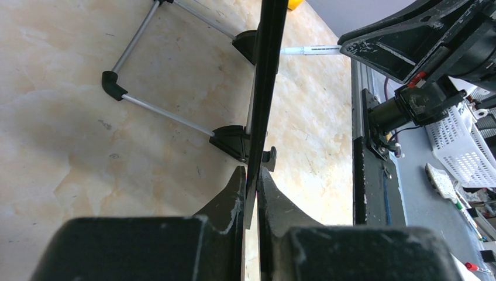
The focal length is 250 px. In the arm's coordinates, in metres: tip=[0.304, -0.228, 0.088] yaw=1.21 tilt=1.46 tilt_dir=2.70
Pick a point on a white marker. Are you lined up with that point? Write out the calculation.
White marker: pixel (331, 49)
Going straight down, the gripper lands at: (195, 208)
Gap right in the image: about 0.098 m
Gap up in the image: about 0.173 m
Image right, in the arm's axes = (cos(yaw), sin(yaw)) = (cos(1.21), sin(1.21)) = (0.353, 0.936)
Image up, in the arm's axes = (-sin(yaw), cos(yaw)) = (-0.936, 0.353)
Move = gap right * image right + gap up * image up = 0.098 * (0.353, 0.936) + 0.173 * (-0.936, 0.353) = (-0.127, 0.153) m
Target = tip + move = (0.304, -0.228) + (-0.127, 0.153) = (0.177, -0.075) m
Distance to move = sqrt((-0.127)^2 + 0.153^2) = 0.199 m
Lined up (within 0.02 m)? 0.199 >= 0.02, so no
